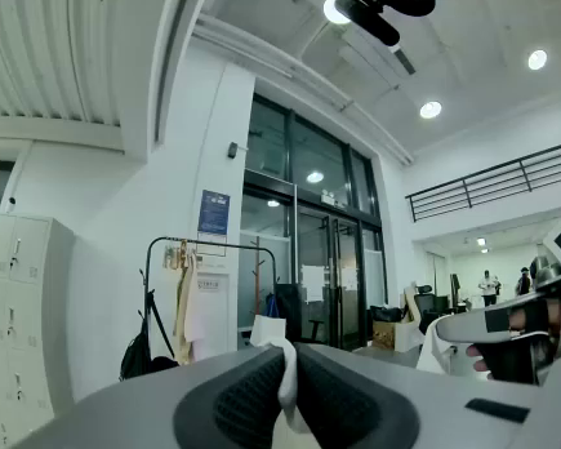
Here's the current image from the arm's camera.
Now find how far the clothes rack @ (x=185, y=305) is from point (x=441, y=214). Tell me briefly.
The distance is about 598 cm.
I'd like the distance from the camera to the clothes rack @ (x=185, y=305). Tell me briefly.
Estimated at 109 cm.
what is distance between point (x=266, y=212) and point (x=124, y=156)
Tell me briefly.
I'd say 191 cm.
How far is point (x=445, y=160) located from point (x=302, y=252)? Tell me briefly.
Roughly 512 cm in a straight line.
